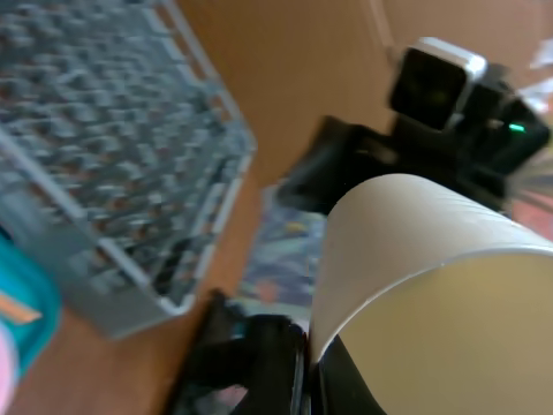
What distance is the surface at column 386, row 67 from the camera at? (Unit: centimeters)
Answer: Estimated at 80.7 cm.
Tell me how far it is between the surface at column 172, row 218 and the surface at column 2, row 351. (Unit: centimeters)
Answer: The distance is about 30.5 cm.
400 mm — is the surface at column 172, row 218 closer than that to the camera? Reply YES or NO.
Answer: NO.
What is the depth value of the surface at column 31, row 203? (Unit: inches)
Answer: Looks like 14.9 in.
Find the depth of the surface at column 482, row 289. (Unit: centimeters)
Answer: Approximately 11.9 cm.
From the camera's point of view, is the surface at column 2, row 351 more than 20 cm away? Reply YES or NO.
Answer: YES.
